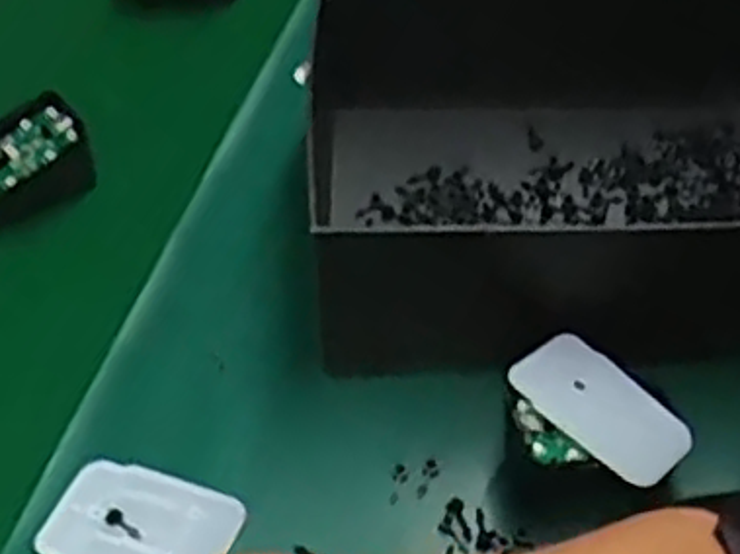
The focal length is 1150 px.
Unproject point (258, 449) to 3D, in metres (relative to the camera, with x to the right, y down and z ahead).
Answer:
(-0.043, 0.067, 0.461)

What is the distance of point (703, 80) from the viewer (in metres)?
0.57

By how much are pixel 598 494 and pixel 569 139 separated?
0.23 m

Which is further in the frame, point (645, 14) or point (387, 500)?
point (645, 14)

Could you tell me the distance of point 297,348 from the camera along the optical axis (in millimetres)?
497

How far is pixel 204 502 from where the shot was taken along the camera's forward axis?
451mm

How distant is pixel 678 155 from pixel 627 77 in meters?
0.05

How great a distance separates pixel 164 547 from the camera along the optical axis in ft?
1.44

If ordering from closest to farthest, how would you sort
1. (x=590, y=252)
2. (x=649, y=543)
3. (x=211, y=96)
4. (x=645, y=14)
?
(x=649, y=543) < (x=590, y=252) < (x=645, y=14) < (x=211, y=96)

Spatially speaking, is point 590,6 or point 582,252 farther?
point 590,6

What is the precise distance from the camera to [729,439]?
0.49 m

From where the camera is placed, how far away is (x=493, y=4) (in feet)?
1.86

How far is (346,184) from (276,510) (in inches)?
7.00

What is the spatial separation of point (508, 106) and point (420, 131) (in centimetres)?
5.2

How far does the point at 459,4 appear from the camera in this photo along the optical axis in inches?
22.29

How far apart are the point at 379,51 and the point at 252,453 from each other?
0.23 meters

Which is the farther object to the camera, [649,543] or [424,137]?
[424,137]

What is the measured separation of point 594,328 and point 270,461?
0.462 feet

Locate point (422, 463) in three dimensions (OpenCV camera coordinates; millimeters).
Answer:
(21, 74, 461)

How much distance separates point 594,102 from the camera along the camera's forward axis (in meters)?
0.60

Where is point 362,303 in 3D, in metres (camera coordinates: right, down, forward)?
(-0.003, 0.010, 0.466)

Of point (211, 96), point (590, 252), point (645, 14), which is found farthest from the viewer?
point (211, 96)

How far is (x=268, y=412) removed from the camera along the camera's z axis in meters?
0.47
